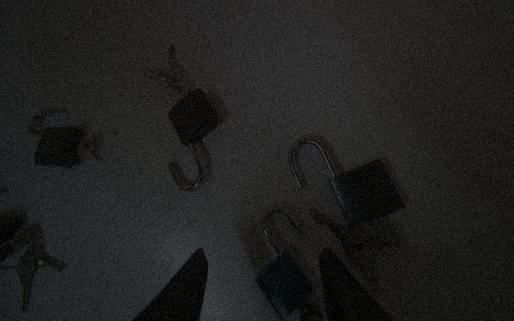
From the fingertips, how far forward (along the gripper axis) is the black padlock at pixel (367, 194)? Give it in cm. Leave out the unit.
2.2

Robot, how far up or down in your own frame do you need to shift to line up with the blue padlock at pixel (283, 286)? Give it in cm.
down by 2.3

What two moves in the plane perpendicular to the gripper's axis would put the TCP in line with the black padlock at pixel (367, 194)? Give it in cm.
right by 6.2, then up by 2.2

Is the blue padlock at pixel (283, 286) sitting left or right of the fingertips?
right

